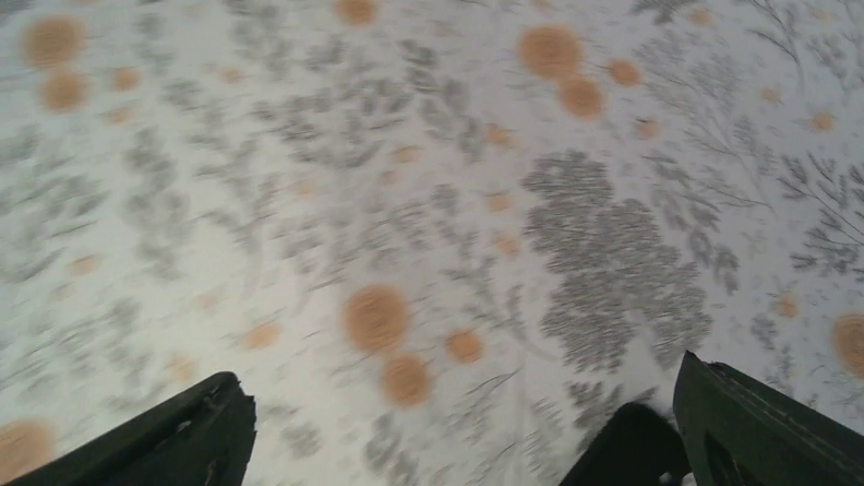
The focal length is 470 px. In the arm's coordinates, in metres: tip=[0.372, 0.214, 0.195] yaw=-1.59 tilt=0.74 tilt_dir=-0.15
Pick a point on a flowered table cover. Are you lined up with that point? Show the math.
Flowered table cover: pixel (416, 188)
Where the gripper would land if lowered straight down: (440, 378)
Error right in the picture ≈ -0.018 m
Error up in the picture ≈ 0.117 m
Picture right, in the arm's axes = (cos(yaw), sin(yaw)) = (cos(-1.59), sin(-1.59)) = (-0.019, -1.000)
Picture up, in the arm's axes = (-sin(yaw), cos(yaw)) = (1.000, -0.019)
Move = error right × picture right + error up × picture up = -0.018 × (-0.019, -1.000) + 0.117 × (1.000, -0.019) = (0.117, 0.016) m
Target = tip + move = (0.372, 0.214) + (0.117, 0.016) = (0.489, 0.230) m
Distance to move = √(0.117² + 0.016²) = 0.118 m
Lined up (within 0.02 m)? 0.118 ≥ 0.02, so no
